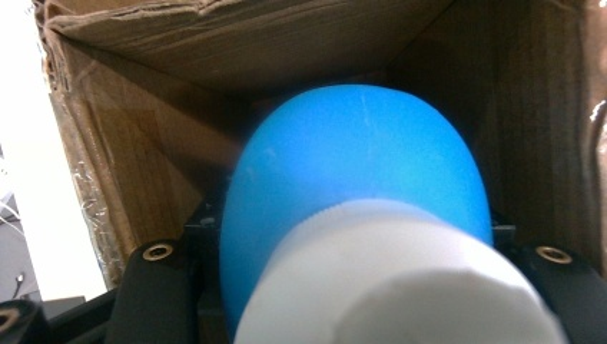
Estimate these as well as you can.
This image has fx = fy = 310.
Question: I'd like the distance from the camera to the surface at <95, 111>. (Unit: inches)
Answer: Approximately 2.6 inches.

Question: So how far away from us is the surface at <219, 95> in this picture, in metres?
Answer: Approximately 0.136 metres.

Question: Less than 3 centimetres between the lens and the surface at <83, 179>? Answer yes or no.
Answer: No.

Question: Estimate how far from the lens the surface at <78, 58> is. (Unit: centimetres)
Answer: Approximately 6.2 centimetres.

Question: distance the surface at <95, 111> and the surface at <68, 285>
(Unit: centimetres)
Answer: Approximately 27.0 centimetres.

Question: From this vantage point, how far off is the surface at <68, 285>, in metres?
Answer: Approximately 0.259 metres.

